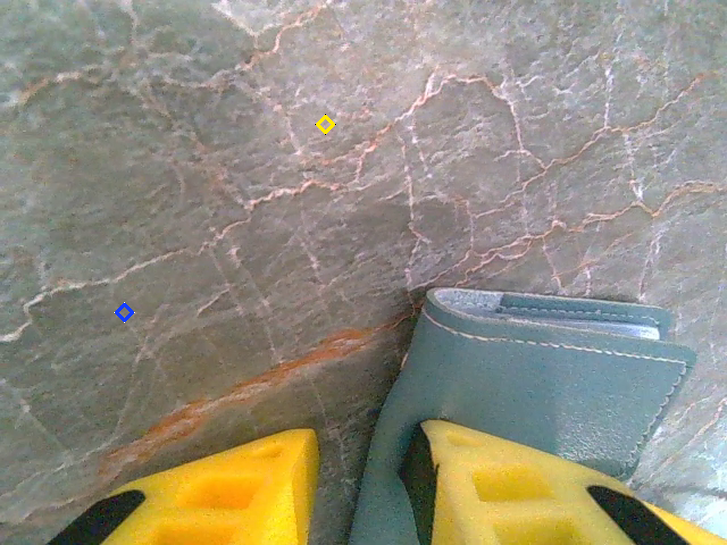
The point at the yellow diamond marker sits 2.9 inches from the camera.
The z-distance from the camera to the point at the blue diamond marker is 2.8 inches.
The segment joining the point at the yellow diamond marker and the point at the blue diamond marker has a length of 1.7 inches.
